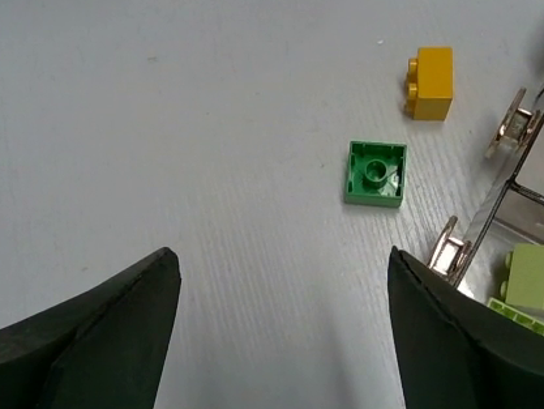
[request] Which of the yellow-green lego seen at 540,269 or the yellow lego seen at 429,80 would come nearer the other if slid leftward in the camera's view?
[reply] the yellow-green lego
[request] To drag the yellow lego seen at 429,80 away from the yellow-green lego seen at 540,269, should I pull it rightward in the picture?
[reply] no
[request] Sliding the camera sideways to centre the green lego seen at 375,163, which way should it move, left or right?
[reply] right
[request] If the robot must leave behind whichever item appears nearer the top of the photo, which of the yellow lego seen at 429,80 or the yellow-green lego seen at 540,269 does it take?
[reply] the yellow-green lego
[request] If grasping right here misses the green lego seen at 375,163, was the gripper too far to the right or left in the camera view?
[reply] left
